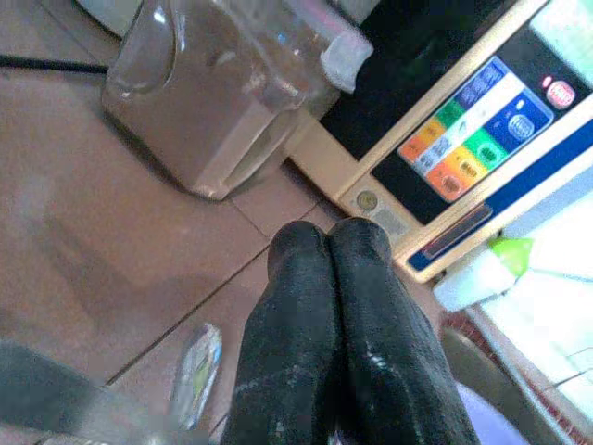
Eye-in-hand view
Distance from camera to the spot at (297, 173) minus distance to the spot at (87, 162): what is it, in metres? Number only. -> 0.166
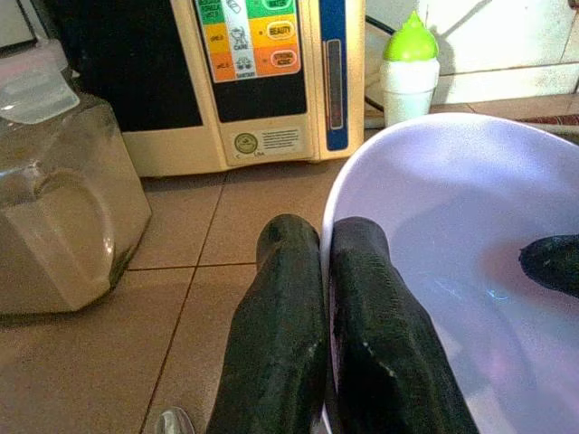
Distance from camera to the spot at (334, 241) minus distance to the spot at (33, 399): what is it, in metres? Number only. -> -0.103
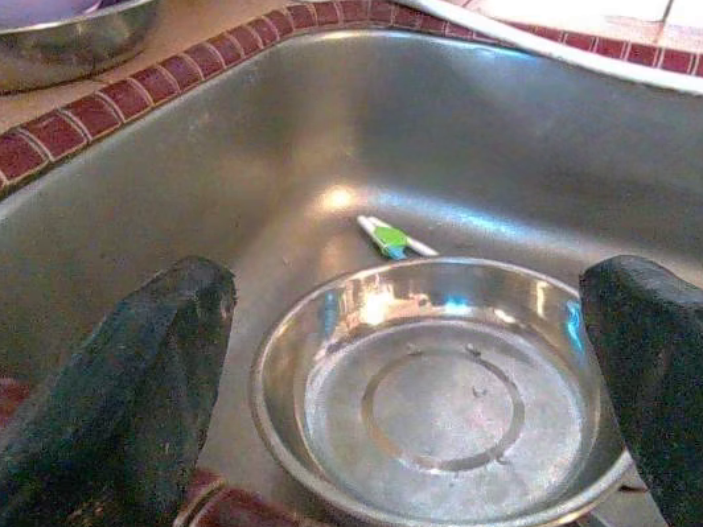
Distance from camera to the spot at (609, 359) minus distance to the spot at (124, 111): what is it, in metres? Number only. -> -0.145
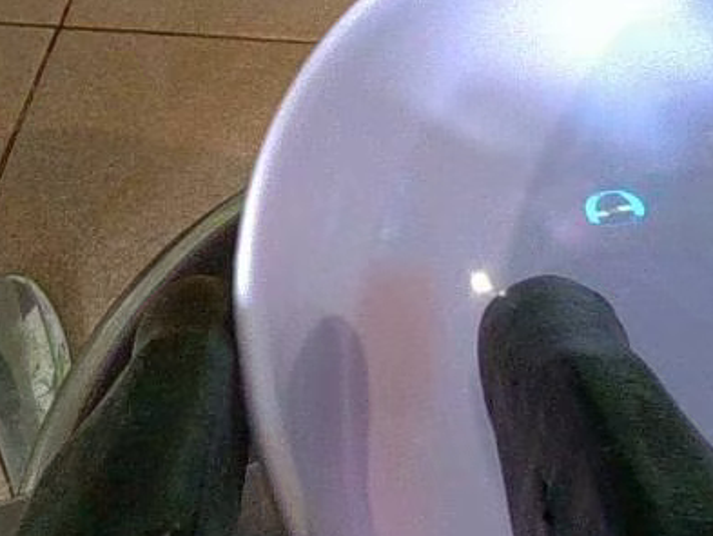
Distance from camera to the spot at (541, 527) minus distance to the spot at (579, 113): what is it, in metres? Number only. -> -0.065
